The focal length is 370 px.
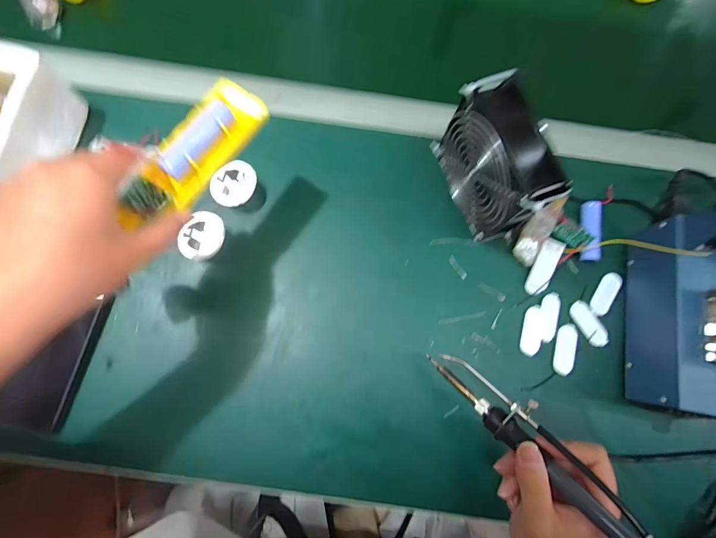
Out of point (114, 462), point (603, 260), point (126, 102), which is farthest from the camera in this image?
point (126, 102)

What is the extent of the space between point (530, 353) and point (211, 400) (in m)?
0.328

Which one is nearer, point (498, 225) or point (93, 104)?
point (498, 225)

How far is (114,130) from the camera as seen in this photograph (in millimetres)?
433

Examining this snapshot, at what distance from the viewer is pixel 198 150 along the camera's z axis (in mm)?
270

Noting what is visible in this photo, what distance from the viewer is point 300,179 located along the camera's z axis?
1.381ft

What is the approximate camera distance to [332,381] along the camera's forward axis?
0.374m

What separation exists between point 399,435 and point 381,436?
0.018 metres

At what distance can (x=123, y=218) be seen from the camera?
0.262m

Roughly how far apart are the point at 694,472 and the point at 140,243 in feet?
1.741

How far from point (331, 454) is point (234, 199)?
277 millimetres

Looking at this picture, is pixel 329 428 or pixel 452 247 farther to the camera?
pixel 452 247

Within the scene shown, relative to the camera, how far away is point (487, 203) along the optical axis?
1.168ft

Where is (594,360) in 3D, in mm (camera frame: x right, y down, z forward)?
(250, 96, 389)

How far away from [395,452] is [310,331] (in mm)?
147

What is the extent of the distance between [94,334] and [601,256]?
1.751ft

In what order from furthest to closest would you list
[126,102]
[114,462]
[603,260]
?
[126,102] → [603,260] → [114,462]

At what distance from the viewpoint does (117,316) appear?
38.1 cm

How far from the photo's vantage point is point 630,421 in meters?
0.374

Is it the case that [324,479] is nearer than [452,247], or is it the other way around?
[324,479]

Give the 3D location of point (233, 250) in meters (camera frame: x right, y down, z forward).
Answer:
(-0.135, -0.020, 0.400)

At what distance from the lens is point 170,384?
367 mm

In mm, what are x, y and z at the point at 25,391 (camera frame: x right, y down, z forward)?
(-319, 118, 353)
